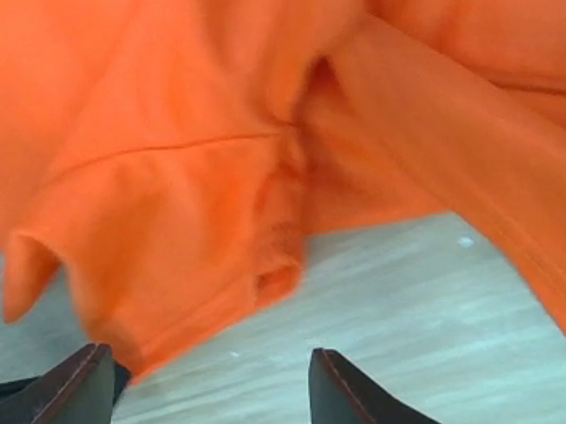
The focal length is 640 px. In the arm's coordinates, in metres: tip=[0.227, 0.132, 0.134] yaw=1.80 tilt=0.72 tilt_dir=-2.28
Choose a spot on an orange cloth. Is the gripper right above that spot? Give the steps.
Orange cloth: pixel (154, 88)
Going straight down, the gripper lands at: (355, 249)
Offset right in the picture: about -0.064 m
Offset up in the picture: about 0.060 m
Picture right, in the arm's axes = (cos(yaw), sin(yaw)) = (cos(1.80), sin(1.80)) = (-0.227, 0.974)
Picture up, in the arm's axes = (-sin(yaw), cos(yaw)) = (-0.974, -0.227)
Move = offset right * picture right + offset up * picture up = -0.064 * (-0.227, 0.974) + 0.060 * (-0.974, -0.227) = (-0.044, -0.076) m
Goal = tip + move = (0.227, 0.132) + (-0.044, -0.076) = (0.183, 0.056) m
Length of the move = sqrt((-0.044)^2 + (-0.076)^2) = 0.088 m
Lined up (within 0.02 m)? 0.088 >= 0.02, so no
